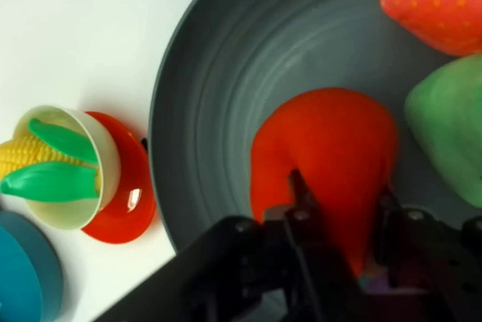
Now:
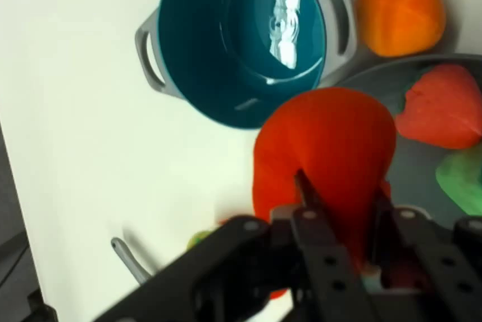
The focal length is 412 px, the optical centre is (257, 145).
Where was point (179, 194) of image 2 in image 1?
[39, 59]
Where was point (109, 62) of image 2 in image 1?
out of view
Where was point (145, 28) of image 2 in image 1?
out of view
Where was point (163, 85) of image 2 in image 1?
out of view
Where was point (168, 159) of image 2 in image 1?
[39, 1]
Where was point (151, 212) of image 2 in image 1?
out of view
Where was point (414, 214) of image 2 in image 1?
on the gripper
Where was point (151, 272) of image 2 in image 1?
out of view
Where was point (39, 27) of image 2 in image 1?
out of view
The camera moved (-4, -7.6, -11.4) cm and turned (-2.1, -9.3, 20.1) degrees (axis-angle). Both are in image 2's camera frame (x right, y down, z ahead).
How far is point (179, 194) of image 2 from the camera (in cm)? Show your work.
Same point in image 1: (39, 59)
Lens distortion: small
With the camera's turn undone = (39, 59) rotated by (2.1, 9.3, -20.1) degrees = (99, 114)
Shift in x = 99 - 179 = -80 px
Pixels from centre = 99 - 257 = -158 px
Depth = (focal length · move right - pixels from centre · move ahead) / shift = (412 · (-4) - (-158) · (-11.4)) / (-80) = (-1648 - 1801.2) / (-80) = -3449.2 / (-80) = 43.1 cm
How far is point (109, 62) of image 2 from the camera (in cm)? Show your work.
Same point in image 1: out of view, so can't triangulate
Depth ≈ 40.2 cm
